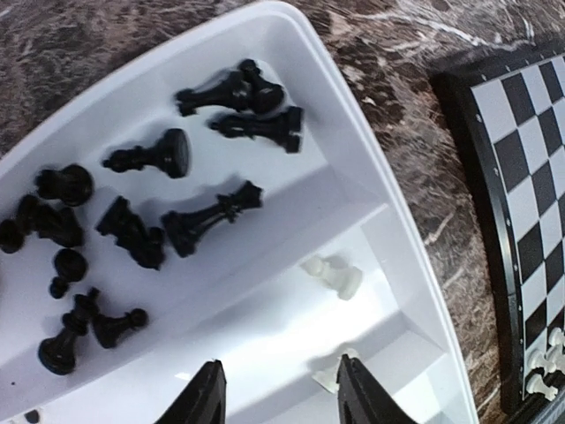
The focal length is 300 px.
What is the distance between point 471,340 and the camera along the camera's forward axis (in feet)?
0.532

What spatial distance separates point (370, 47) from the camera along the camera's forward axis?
0.449ft

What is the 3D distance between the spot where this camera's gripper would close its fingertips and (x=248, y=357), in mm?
42

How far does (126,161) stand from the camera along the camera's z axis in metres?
0.110

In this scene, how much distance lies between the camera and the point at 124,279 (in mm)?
117

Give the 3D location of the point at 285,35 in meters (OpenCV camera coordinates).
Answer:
(0.004, -0.064, 0.097)

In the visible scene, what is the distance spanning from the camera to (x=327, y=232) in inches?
4.57

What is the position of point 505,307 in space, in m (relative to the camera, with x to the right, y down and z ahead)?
(0.152, 0.062, 0.153)

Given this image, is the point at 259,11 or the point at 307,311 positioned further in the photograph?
the point at 307,311

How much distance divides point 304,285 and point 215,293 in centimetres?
3.9

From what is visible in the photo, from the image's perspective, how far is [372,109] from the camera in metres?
0.139

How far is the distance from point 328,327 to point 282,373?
3.2 cm

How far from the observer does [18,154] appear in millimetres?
72

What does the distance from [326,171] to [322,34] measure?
7.1 cm

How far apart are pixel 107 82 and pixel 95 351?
11.7 cm

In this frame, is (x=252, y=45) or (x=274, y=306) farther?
(x=274, y=306)

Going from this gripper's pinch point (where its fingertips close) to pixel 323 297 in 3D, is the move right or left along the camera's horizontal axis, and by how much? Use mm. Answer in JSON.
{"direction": "right", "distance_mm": 20}

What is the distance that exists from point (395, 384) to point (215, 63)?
0.521 ft

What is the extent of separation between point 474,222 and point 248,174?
5.36 inches

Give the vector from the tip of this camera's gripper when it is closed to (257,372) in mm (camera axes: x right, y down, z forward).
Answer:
(-11, 22, 39)

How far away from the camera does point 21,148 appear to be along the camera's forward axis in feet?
0.237

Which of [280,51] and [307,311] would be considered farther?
[307,311]

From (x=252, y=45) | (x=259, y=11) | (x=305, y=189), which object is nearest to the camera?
(x=259, y=11)

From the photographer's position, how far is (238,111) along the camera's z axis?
4.69 inches

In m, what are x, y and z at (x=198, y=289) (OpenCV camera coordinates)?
(-0.033, 0.032, 0.124)

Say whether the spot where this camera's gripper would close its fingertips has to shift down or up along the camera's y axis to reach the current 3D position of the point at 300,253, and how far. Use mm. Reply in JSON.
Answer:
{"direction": "up", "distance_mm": 39}

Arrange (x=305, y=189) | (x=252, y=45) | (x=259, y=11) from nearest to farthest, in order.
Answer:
(x=259, y=11), (x=252, y=45), (x=305, y=189)
